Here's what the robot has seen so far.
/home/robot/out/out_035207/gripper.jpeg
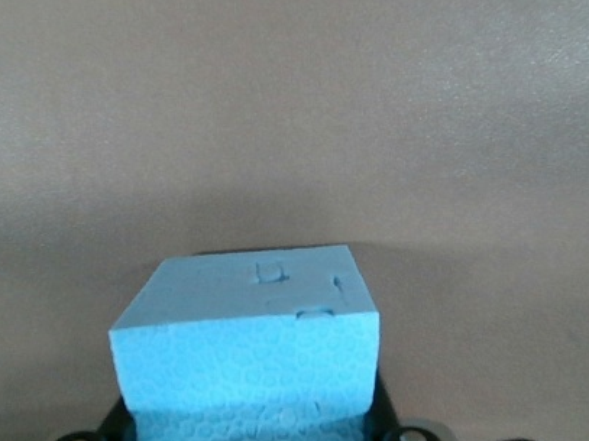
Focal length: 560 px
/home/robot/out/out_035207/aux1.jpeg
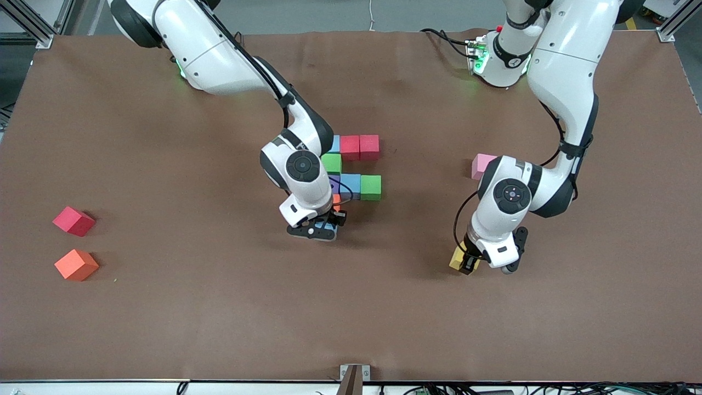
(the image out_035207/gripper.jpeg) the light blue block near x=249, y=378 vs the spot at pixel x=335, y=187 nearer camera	The light blue block near x=249, y=378
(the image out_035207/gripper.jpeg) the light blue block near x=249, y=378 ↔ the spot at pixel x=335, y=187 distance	8 cm
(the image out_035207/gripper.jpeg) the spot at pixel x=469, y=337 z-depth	19 cm
